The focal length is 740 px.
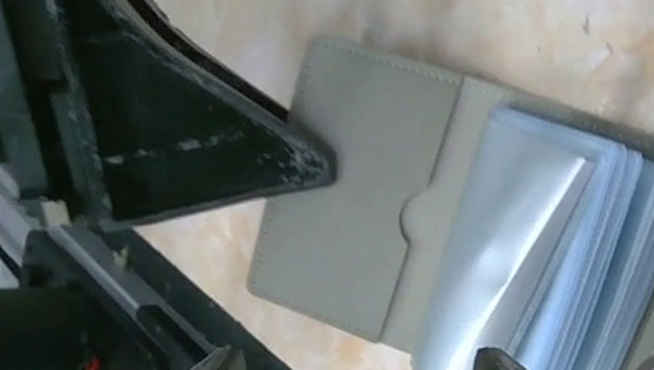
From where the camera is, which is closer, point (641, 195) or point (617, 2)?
point (641, 195)

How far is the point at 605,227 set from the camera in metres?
0.199

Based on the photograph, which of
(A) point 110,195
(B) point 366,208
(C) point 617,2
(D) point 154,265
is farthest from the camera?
(D) point 154,265

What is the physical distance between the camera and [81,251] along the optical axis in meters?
0.498

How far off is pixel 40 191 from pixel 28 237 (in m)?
0.327

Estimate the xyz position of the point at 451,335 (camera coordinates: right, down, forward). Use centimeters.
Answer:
(3.9, 4.7, 22.7)

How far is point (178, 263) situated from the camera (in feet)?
1.354

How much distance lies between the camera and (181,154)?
10.14 inches

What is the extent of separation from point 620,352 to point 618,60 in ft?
0.296

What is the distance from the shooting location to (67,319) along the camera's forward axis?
1.493 feet

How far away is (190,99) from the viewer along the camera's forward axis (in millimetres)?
252

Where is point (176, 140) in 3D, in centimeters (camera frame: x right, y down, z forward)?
(-5.0, -1.4, 25.6)

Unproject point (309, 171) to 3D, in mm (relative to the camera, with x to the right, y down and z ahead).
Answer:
(-6, -4, 267)

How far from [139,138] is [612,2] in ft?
0.520

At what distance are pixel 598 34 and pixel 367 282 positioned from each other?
11.8 centimetres

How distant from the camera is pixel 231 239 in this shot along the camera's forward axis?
376 millimetres

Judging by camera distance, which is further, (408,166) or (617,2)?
(408,166)

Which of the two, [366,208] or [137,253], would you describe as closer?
[366,208]

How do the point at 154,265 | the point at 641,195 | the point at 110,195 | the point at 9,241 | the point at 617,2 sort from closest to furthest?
the point at 641,195
the point at 617,2
the point at 110,195
the point at 154,265
the point at 9,241

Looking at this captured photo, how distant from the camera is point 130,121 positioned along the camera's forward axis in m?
0.251

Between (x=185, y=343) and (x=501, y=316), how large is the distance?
9.30 inches

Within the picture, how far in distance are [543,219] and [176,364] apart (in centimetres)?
26.1

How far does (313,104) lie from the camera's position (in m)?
0.286
